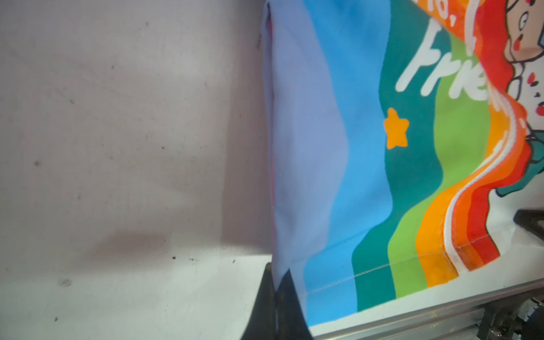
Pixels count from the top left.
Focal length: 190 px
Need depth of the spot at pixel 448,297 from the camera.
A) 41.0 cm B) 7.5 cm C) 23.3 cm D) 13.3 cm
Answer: C)
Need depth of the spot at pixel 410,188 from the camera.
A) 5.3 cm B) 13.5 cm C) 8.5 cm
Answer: B)
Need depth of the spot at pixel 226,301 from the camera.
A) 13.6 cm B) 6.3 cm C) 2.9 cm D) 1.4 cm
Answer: A)
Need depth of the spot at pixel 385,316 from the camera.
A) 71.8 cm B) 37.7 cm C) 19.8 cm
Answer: C)
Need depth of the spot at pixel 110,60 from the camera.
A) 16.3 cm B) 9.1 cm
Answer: B)
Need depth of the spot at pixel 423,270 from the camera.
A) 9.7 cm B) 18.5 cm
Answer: B)
